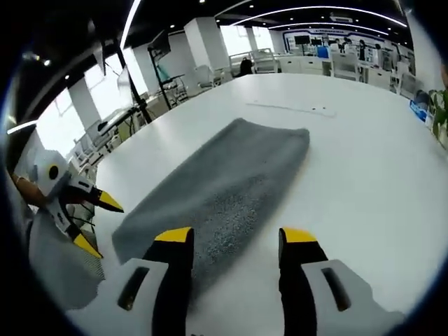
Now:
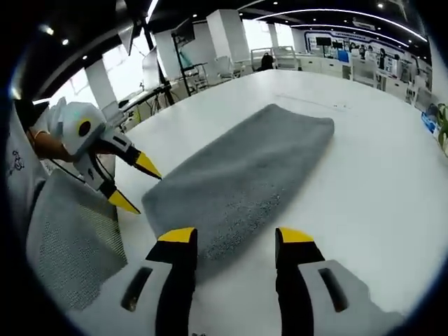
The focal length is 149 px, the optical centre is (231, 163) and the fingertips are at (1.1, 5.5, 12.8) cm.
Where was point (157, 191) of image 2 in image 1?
[126, 226]
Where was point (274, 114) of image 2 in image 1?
[239, 132]
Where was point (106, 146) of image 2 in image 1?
[73, 190]
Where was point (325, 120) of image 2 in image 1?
[299, 131]
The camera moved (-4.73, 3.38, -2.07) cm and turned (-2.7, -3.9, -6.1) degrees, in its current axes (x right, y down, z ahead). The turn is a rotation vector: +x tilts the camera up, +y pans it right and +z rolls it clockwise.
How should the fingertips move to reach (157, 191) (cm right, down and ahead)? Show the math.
Same point in image 1: (126, 226)
Lens distortion: too large to triangulate
Estimated depth ~ 20.1 cm
Right of the camera ~ -11.3 cm
Down from the camera ~ 4.1 cm
From the fingertips = (right, down, depth) - fingertips = (-11.3, 4.1, 20.1) - (1.1, 5.5, 12.8) = (-12.4, -1.4, 7.3) cm
Between the fingers? no
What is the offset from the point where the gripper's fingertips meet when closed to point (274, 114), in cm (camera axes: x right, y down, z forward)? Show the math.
Same point in image 1: (239, 132)
Lens distortion: too large to triangulate
Estimated depth ~ 30.8 cm
Right of the camera ~ 9.3 cm
Down from the camera ~ -11.0 cm
From the fingertips = (right, down, depth) - fingertips = (9.3, -11.0, 30.8) - (1.1, 5.5, 12.8) = (8.2, -16.5, 18.0) cm
Between the fingers? no
